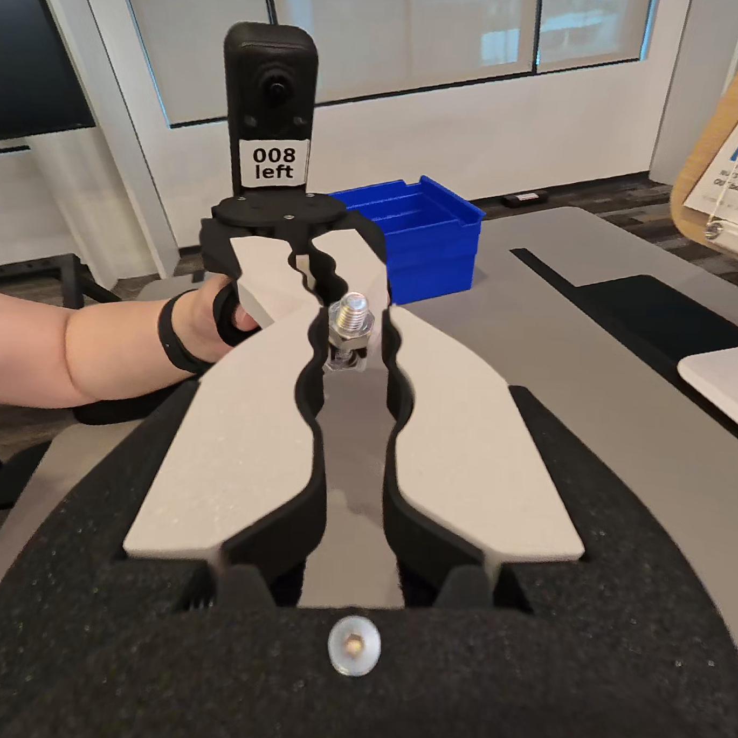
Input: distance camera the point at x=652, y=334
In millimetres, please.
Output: 454mm
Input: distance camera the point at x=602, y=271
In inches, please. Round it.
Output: 22in
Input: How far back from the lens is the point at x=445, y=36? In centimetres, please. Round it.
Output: 247cm
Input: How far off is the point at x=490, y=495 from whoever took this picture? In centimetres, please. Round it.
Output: 7cm
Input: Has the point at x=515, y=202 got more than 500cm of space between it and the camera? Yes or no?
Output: no
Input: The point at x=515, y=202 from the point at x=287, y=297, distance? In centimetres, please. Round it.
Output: 315cm
